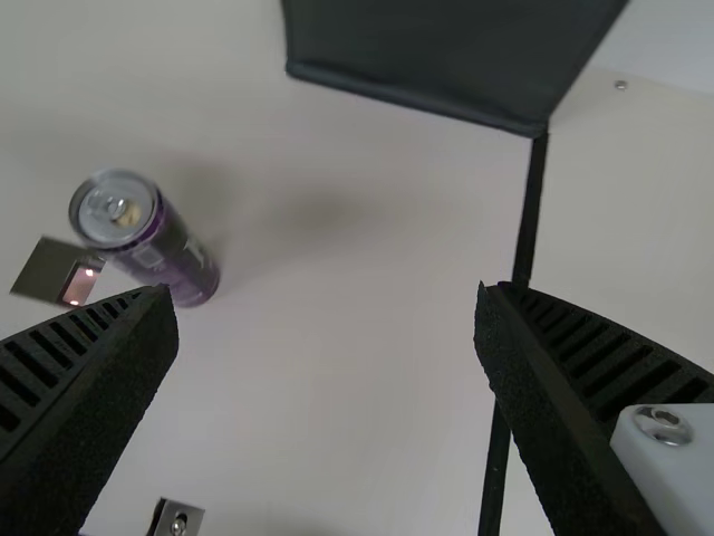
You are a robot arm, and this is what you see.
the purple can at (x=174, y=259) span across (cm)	5.7
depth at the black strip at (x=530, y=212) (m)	0.453
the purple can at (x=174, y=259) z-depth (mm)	308
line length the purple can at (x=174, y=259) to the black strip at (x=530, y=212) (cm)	34.4
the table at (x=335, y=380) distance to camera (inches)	15.3
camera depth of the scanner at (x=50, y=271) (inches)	16.0
